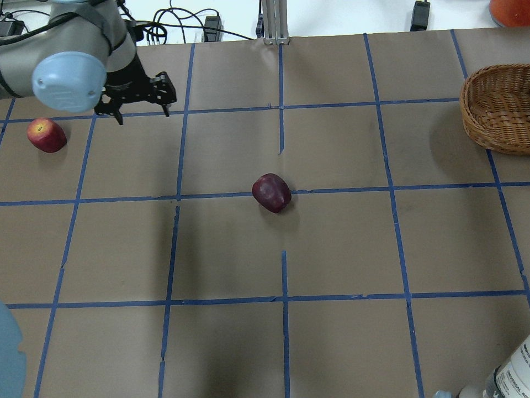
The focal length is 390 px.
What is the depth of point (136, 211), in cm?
88.4
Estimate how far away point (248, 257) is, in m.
0.824
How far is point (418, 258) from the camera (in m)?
0.804
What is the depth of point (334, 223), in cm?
84.2
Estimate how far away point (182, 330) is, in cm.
77.2
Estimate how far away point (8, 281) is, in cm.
83.3
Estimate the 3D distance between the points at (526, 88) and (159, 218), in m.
0.933
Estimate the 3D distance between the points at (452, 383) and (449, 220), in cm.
32.2
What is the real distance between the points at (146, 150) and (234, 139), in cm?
21.8
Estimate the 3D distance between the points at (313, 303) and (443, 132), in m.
0.515
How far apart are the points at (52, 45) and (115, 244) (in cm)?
49.9
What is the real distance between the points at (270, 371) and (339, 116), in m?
0.600
